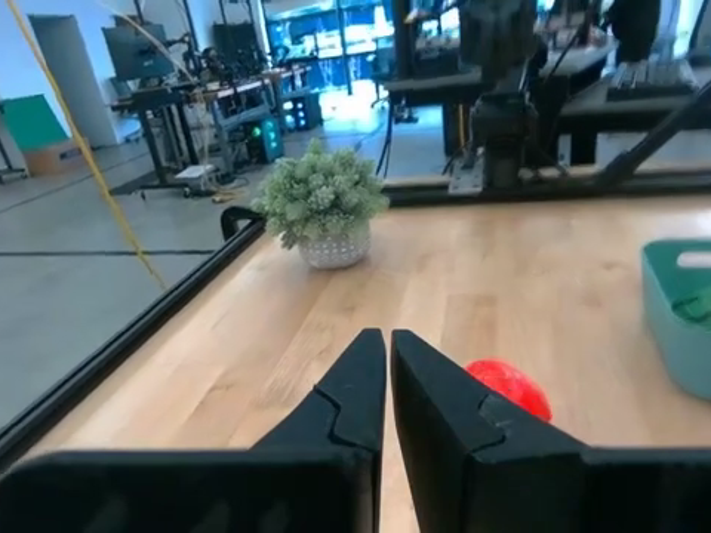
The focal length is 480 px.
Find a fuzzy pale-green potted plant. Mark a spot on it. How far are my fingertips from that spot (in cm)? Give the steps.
Where the fingertips would meet: at (390, 355), depth ≈ 11.0 cm
Fuzzy pale-green potted plant: at (320, 200), depth ≈ 51.8 cm
Forward = object depth - fingertip depth = 51.8 - 11.0 = 40.8 cm
Right of the fingertips ≈ -3.7 cm
Down from the fingertips ≈ -9.5 cm
Distance = √(forward² + right² + down²) = √(40.8² + (-3.7)² + (-9.5)²) = 42.1 cm
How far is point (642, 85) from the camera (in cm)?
95.6
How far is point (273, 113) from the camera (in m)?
4.915
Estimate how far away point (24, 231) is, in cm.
402.9
